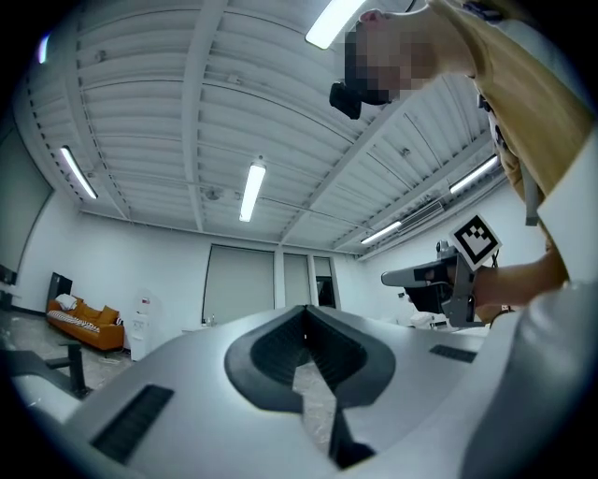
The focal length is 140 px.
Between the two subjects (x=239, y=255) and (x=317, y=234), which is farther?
(x=317, y=234)

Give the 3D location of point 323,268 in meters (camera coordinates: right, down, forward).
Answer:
(0.659, 0.920, 4.256)

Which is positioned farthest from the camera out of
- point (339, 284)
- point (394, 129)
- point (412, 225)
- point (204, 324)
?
point (339, 284)

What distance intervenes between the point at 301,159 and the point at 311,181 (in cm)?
44.2

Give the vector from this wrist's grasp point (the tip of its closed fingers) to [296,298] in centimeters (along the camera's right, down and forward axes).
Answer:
(-15.1, 148.0, 328.1)

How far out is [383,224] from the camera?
3.393m

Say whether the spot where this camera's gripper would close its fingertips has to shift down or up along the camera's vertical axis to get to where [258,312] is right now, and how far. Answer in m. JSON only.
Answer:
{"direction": "down", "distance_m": 1.589}

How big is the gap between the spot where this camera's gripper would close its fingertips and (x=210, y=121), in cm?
195.0

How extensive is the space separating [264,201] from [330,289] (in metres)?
3.156

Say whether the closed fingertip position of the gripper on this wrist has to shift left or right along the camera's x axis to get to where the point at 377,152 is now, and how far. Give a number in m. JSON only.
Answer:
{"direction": "right", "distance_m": 1.044}

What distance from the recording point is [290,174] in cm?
195.4

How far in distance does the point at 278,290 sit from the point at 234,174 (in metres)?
2.580

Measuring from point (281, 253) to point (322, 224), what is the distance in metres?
1.294

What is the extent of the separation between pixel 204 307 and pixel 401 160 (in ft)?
14.505

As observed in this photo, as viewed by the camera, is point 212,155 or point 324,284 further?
point 324,284

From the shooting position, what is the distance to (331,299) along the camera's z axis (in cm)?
396.2

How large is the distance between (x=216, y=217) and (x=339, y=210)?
253.7 centimetres

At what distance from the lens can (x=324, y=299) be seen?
3.897 m

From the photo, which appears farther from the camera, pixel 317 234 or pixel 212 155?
pixel 317 234

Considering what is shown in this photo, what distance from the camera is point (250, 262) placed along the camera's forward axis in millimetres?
3260

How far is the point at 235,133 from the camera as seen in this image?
1.312 metres

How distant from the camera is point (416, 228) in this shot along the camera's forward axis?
3.105m

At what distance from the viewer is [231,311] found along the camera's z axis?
258.8 cm

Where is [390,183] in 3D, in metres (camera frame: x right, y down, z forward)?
(1.581, -0.981, 2.217)

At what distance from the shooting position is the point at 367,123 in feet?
4.306

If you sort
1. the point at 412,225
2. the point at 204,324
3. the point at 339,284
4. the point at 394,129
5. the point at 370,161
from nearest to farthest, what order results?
the point at 394,129 < the point at 370,161 < the point at 204,324 < the point at 412,225 < the point at 339,284

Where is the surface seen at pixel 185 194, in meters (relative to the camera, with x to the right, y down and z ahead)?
(-1.995, -0.753, 1.949)
